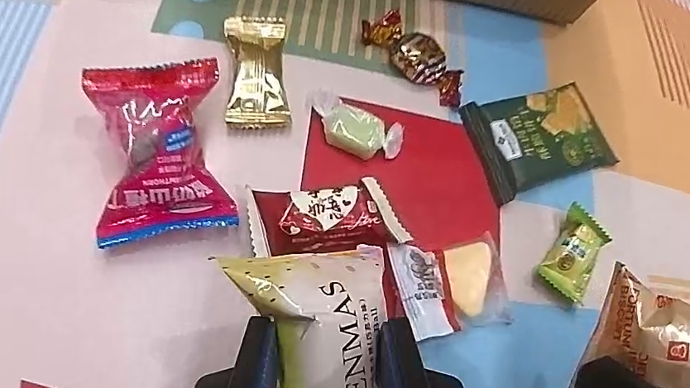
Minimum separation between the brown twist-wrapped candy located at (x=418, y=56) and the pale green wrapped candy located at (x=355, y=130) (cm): 2.6
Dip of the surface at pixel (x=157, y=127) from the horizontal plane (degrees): 9
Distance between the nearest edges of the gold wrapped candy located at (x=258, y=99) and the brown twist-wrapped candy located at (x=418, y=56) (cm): 3.9
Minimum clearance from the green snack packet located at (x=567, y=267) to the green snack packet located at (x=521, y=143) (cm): 1.5
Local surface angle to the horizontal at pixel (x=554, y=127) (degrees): 2
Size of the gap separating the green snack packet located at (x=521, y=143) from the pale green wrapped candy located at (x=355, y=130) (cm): 3.6
